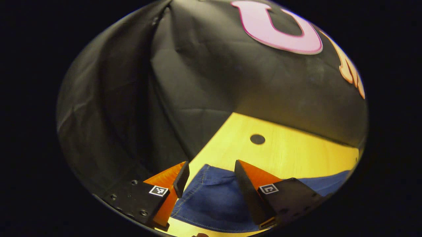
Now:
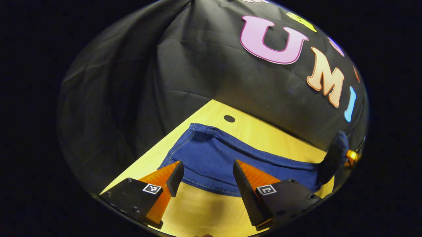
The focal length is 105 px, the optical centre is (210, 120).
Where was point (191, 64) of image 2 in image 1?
[198, 72]
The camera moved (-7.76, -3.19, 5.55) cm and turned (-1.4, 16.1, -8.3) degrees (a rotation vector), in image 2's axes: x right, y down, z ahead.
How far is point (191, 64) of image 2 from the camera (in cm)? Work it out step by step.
In image 1: (198, 72)
Lens distortion: too large to triangulate
Depth ≈ 44.4 cm
